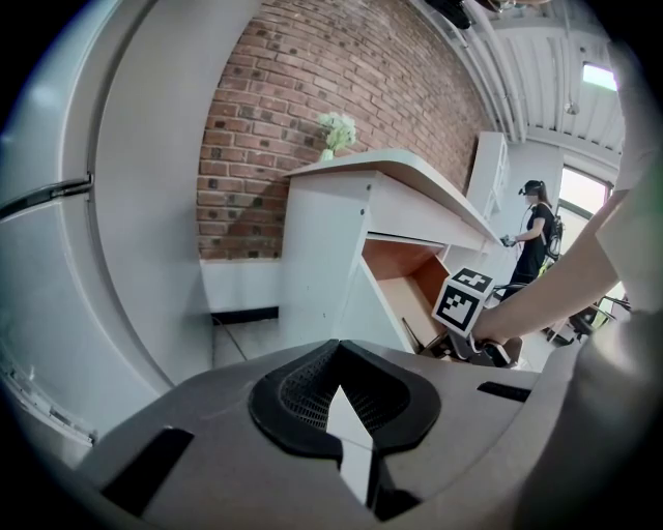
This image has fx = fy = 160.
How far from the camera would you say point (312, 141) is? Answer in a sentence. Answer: I'd say 58.9 cm.
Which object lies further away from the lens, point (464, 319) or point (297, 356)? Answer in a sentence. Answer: I think point (464, 319).
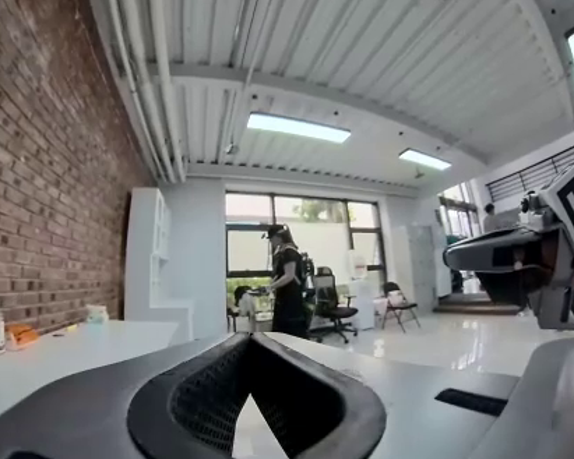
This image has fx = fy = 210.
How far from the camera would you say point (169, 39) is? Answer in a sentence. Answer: I'd say 124.4 cm.
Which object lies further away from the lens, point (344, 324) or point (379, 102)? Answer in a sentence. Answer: I think point (344, 324).
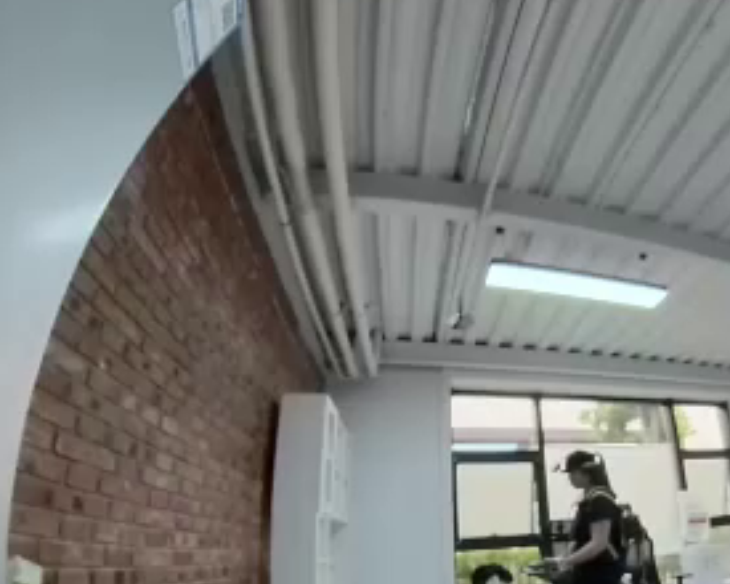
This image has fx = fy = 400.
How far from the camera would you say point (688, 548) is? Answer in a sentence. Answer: I'd say 218.9 cm.
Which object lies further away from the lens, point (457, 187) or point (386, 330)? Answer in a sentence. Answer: I think point (386, 330).
